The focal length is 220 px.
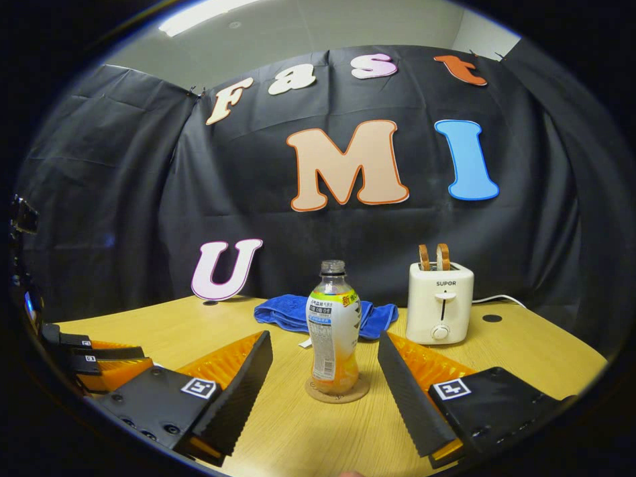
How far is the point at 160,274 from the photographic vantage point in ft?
2.685

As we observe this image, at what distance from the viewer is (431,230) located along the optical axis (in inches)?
23.18

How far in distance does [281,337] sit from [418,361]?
42.5 cm

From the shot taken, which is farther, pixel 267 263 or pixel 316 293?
pixel 267 263

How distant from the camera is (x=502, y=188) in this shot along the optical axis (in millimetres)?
475

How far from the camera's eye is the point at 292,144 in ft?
2.240

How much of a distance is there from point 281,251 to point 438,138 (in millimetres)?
718

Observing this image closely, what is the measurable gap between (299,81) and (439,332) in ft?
3.590

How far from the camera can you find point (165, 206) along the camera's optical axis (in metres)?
0.859

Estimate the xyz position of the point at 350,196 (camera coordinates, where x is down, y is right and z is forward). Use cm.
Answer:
(-14.7, 10.0, 64.8)

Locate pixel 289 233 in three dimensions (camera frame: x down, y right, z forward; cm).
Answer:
(-2.2, -10.3, 76.7)

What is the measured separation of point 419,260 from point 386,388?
1.515 feet

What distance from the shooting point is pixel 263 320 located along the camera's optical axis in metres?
0.535

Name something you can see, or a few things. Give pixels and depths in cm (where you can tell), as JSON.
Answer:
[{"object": "counter", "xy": [524, 345]}, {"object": "folded blue towel", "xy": [286, 310], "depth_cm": 54.2}, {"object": "round cork coaster", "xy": [337, 399], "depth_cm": 21.8}, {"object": "water bottle", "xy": [334, 325]}, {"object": "white toaster", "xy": [439, 301], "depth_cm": 34.2}]

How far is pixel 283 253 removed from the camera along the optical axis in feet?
2.598

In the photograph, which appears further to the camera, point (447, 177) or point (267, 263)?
point (267, 263)

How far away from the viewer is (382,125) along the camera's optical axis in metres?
0.590

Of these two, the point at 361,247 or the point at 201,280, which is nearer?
the point at 361,247
